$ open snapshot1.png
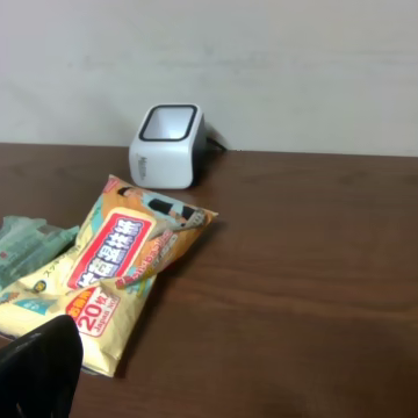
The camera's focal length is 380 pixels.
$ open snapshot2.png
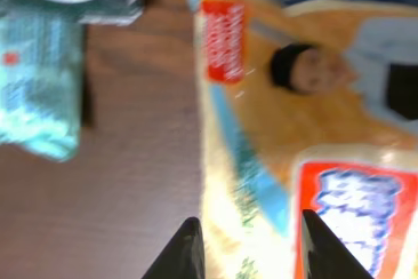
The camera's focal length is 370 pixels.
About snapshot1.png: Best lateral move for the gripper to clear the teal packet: right.
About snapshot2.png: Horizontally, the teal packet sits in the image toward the left.
